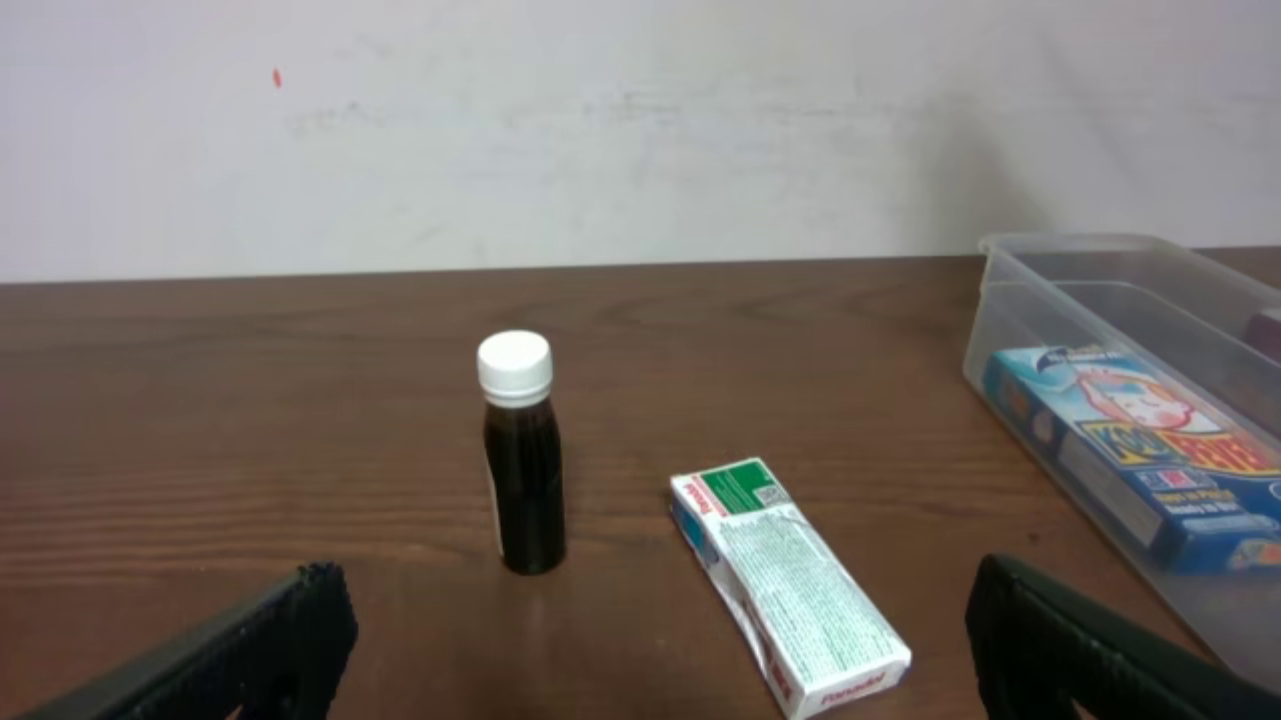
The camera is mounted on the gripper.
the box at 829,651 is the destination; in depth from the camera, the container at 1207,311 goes closer
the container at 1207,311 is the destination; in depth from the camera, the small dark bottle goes farther
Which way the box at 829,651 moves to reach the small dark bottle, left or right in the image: left.
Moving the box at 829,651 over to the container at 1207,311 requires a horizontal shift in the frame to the right.
